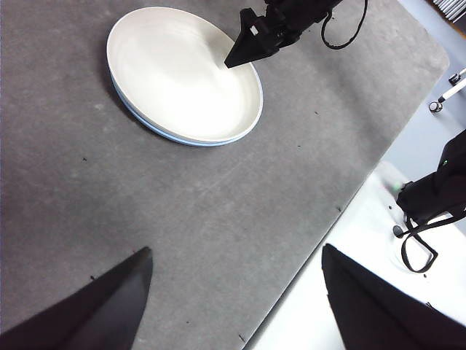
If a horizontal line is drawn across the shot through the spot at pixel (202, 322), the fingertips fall above it.
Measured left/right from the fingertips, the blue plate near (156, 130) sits 9.6 centimeters left.
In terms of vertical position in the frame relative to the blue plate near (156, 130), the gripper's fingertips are further down.
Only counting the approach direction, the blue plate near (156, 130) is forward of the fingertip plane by 27.2 centimeters.
